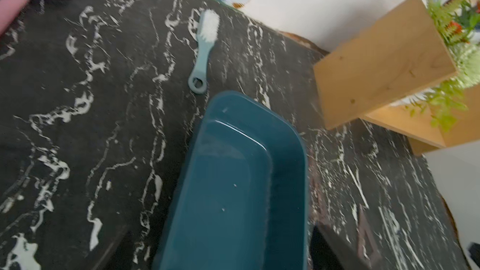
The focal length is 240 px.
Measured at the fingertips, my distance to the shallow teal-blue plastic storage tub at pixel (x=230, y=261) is 239 mm.
